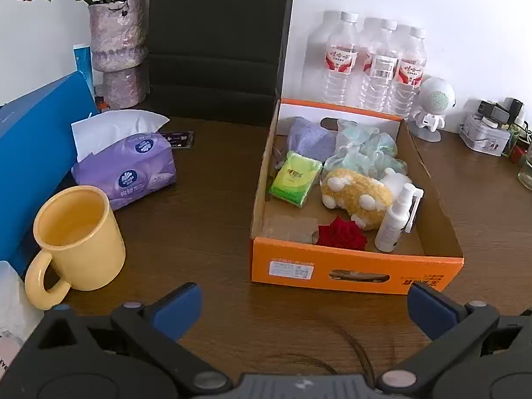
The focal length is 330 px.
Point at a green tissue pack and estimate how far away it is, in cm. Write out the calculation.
Location: (296, 178)
Opposite edges: (284, 201), (306, 157)
Size in the image = √((306 - 284)² + (201 - 157)²) = 49 px
Physical size ≈ 6.7 cm
Depth = focal length · physical size / size in the image = 330 · 6.7 / 49 = 45.1 cm
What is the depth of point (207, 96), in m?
0.568
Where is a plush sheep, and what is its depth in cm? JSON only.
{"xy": [358, 194], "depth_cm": 40.9}
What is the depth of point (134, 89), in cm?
59.2
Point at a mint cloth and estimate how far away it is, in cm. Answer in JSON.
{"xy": [364, 151], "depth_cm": 50.0}
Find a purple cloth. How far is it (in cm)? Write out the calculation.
Location: (310, 135)
Opposite edges: (288, 132), (334, 147)
Size in the image = √((334 - 288)² + (147 - 132)²) = 48 px
Physical size ≈ 7.8 cm
Depth = focal length · physical size / size in the image = 330 · 7.8 / 48 = 53.6 cm
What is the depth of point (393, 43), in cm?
58.6
